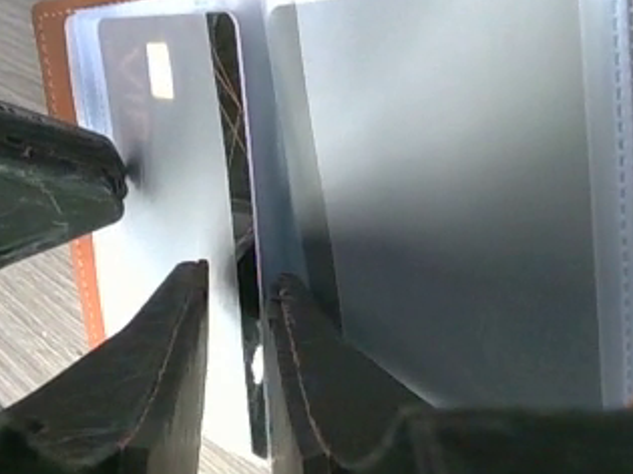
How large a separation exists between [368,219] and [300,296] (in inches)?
0.68

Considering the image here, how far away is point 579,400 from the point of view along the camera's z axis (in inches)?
4.54

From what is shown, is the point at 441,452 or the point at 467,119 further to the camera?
the point at 467,119

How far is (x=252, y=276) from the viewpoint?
15.3cm

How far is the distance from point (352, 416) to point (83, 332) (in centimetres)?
17.0

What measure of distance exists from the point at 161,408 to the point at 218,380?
8.8cm

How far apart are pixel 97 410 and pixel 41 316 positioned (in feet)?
0.60

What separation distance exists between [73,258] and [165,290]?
0.10 meters

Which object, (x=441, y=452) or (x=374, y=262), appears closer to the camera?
(x=441, y=452)

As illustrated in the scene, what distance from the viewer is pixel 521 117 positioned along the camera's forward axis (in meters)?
0.11

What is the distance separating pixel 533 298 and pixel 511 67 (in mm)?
33

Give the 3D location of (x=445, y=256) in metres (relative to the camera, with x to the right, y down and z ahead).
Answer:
(0.019, 0.003, 0.123)

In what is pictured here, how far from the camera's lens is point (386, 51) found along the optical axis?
0.12 meters

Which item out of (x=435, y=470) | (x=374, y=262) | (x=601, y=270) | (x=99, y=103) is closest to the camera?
(x=435, y=470)

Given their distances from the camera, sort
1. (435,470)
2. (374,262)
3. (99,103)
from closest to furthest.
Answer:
1. (435,470)
2. (374,262)
3. (99,103)

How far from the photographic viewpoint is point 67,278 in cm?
23.0

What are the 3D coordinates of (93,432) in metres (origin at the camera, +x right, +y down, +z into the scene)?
(-0.021, 0.018, 0.072)

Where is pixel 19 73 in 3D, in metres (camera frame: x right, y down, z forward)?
(-0.083, -0.046, 0.211)

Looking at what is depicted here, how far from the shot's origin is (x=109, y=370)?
9.2cm

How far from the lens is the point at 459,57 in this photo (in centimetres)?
11.0

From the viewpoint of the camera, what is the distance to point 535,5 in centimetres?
10.1

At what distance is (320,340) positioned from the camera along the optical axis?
10.5 cm

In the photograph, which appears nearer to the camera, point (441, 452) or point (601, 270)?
point (441, 452)
